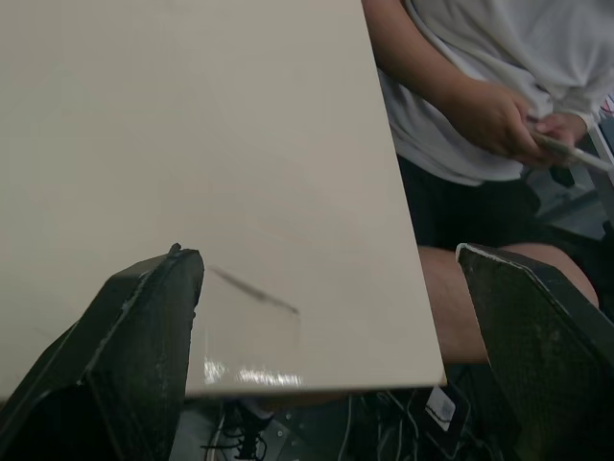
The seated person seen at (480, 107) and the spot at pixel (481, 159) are 14.9 cm apart.
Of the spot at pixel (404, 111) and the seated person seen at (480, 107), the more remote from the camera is the spot at pixel (404, 111).
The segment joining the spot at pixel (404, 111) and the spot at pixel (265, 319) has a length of 51.9 cm.
